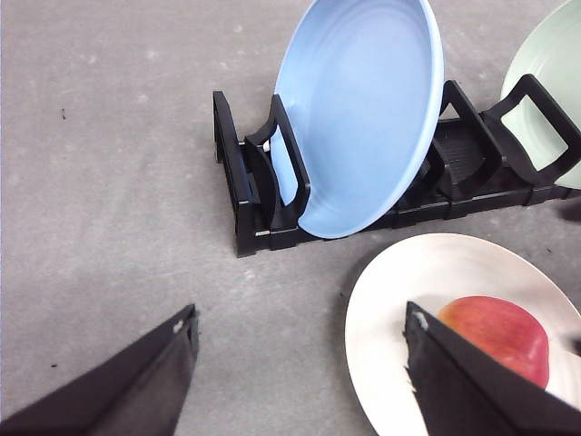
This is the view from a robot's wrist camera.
Q1. What's the distance to the point at (154, 72) from the camera position?
A1. 0.473m

Q2. What's the distance to the point at (112, 183) from the camera position?
A2. 0.382m

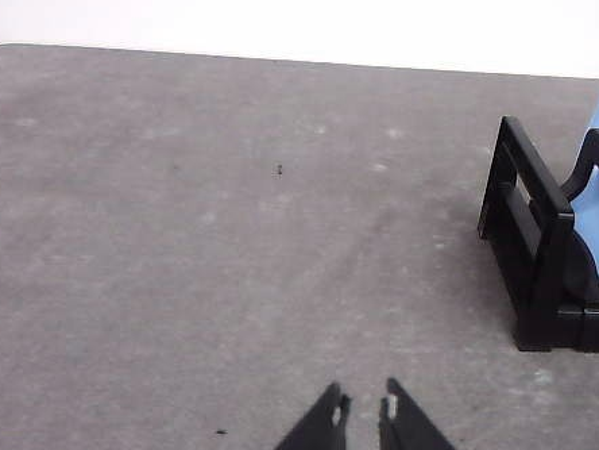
Q3. What's the distance to the point at (225, 357) from the camera position?
A3. 0.294m

Q4. What's the distance to the point at (520, 134) from the camera position?
A4. 0.343m

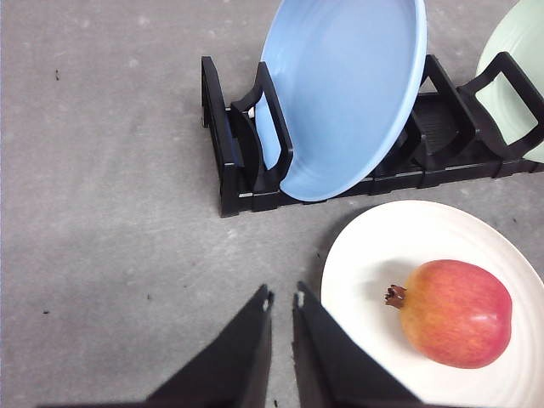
Q5. What's the distance to the point at (82, 42) from the camera position?
A5. 0.439m

Q6. What's the distance to the point at (125, 120) from the camera position?
A6. 0.393m

